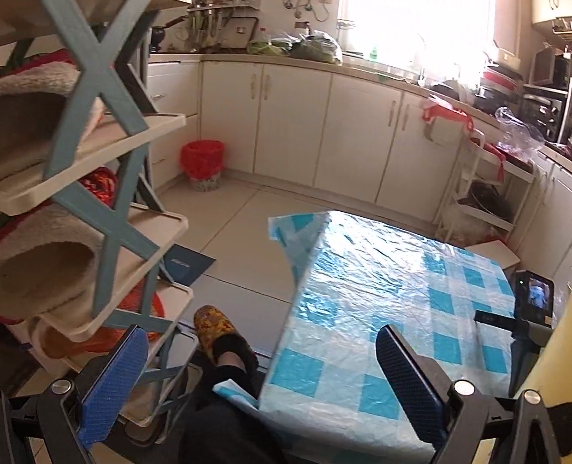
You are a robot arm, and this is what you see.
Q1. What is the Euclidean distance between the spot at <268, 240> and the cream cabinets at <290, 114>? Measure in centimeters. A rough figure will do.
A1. about 69 cm

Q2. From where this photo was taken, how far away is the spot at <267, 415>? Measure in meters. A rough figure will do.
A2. about 0.26 m

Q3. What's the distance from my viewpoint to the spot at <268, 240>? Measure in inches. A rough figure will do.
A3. about 50 in

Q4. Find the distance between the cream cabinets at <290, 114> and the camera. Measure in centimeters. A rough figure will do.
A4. about 142 cm

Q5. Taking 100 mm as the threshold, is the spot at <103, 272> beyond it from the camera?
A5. yes

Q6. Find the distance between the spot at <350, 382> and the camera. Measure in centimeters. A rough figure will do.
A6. about 31 cm

